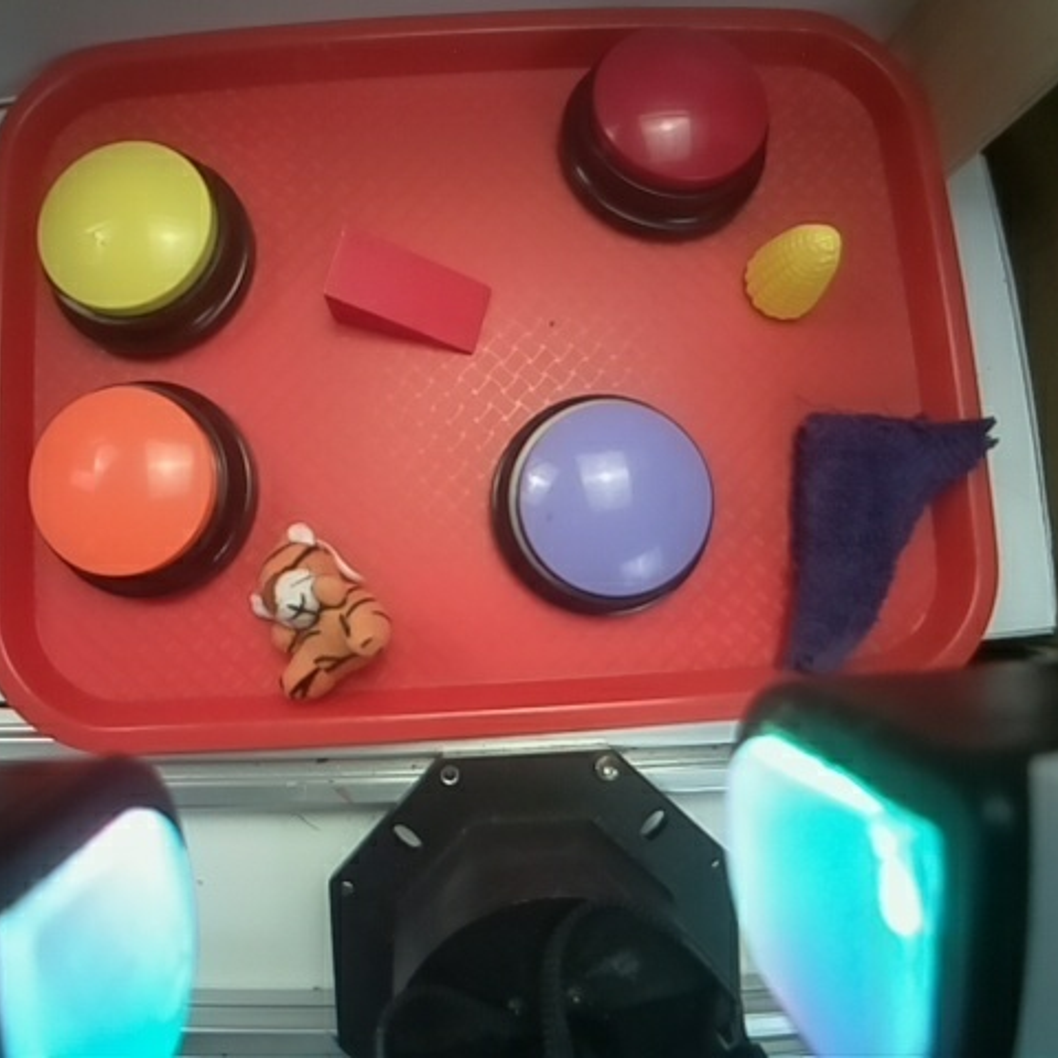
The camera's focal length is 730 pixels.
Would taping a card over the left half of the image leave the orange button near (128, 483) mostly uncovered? no
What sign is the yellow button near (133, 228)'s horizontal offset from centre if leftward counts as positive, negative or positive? positive
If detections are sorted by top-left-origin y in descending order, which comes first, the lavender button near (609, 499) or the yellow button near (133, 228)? the lavender button
